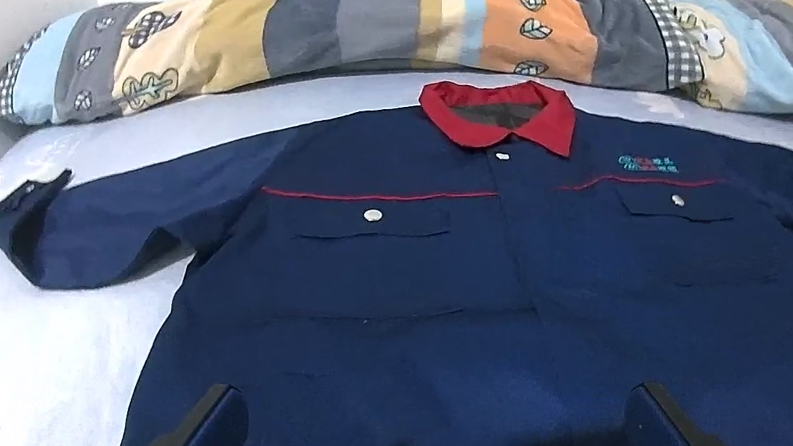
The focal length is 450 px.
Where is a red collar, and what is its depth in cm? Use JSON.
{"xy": [552, 126], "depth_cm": 45.1}
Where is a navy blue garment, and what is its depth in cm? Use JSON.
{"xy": [435, 297], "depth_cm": 27.8}
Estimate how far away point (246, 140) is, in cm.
46.2
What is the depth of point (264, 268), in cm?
29.3
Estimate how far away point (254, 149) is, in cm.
43.8
